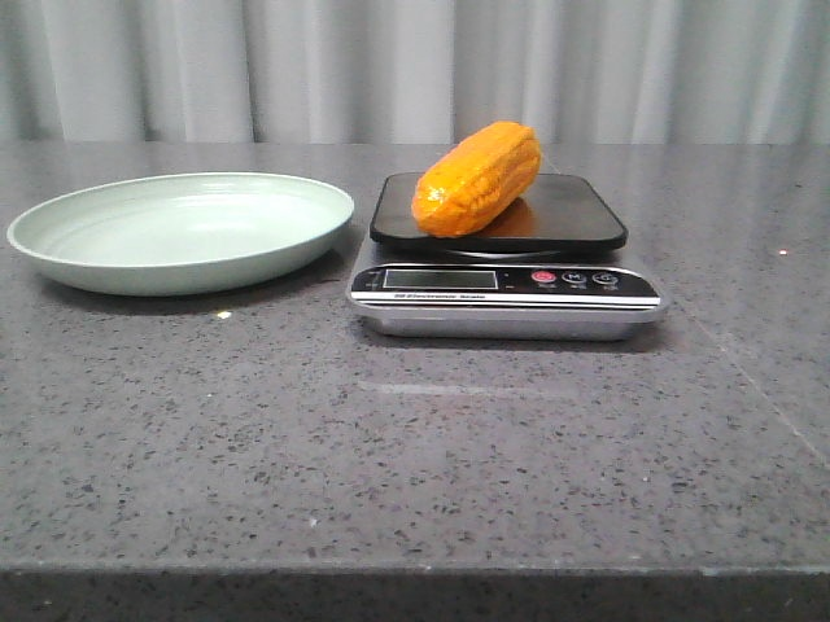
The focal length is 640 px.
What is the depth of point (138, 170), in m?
0.796
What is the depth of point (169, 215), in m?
0.467
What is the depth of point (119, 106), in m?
0.761
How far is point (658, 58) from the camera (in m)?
0.723
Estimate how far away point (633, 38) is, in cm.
77.1
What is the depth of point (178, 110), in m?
0.807
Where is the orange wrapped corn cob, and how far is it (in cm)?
(477, 175), 31.0 cm
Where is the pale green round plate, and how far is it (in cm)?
(106, 237), 42.5 cm
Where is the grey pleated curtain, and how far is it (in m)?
(74, 73), 0.734 m
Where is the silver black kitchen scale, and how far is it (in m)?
(498, 246), 0.323 m
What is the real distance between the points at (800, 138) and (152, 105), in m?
0.828
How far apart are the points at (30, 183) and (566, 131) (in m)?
0.679
